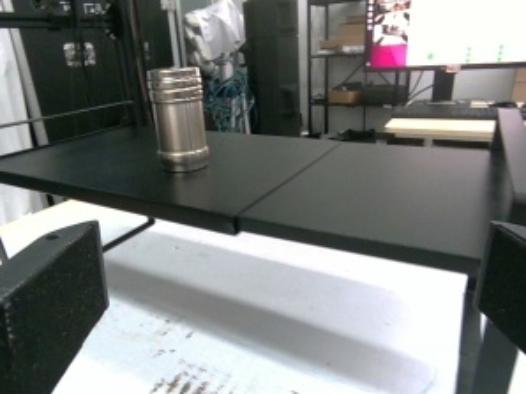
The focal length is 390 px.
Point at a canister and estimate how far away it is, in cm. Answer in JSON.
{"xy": [177, 119], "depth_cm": 29.5}
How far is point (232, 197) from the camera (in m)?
0.253
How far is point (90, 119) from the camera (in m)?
1.989
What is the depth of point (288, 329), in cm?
34.7
